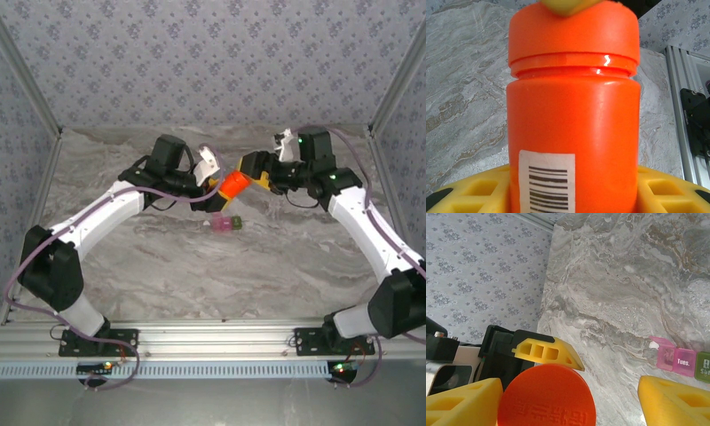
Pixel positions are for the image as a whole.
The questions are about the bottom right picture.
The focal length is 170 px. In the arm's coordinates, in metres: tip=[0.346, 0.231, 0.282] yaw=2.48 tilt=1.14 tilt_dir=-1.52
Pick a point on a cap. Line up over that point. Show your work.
Cap: at (547, 390)
Where the gripper would land: (570, 385)
Gap right in the picture ≈ -0.002 m
Gap up in the picture ≈ -0.002 m
Picture right, in the arm's axes = (cos(yaw), sin(yaw)) = (cos(2.48), sin(2.48)) = (-0.789, 0.614)
Picture up, in the arm's axes = (-sin(yaw), cos(yaw)) = (-0.614, -0.789)
Move = gap right × picture right + gap up × picture up = -0.002 × (-0.789, 0.614) + (-0.002) × (-0.614, -0.789) = (0.003, 0.000) m
New position = tip + move = (0.346, 0.231) + (0.003, 0.000) = (0.349, 0.231) m
Distance to move = √(0.003² + 0.000²) = 0.003 m
Lined up to begin with (within 0.02 m)? 0.003 < 0.02, so yes
